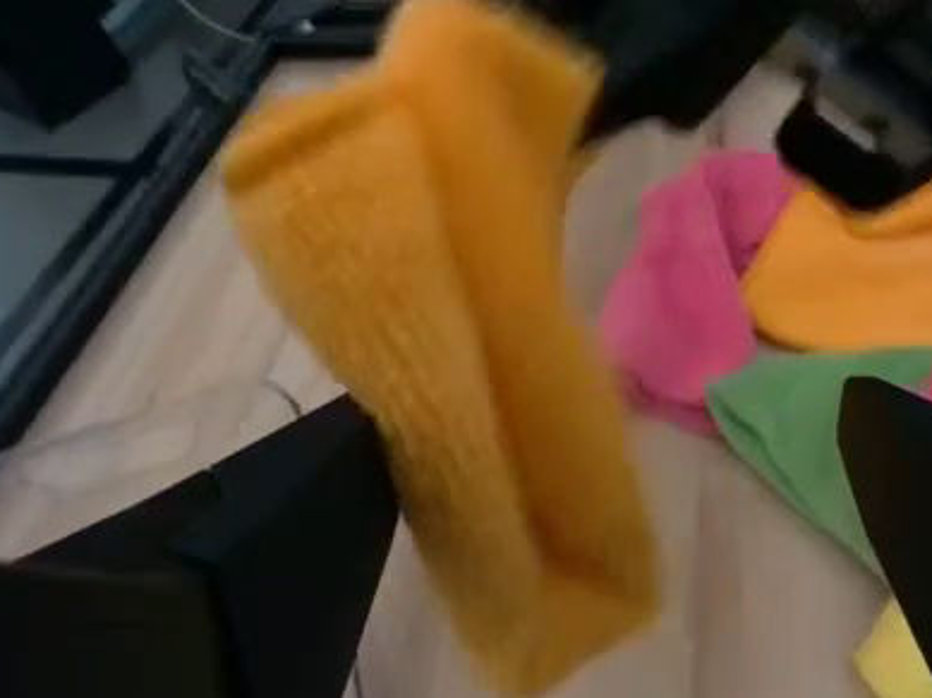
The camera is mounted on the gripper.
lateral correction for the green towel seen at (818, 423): Right
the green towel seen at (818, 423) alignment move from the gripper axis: Right: 10.8 cm / down: 13.4 cm
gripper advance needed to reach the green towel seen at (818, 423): 23.2 cm
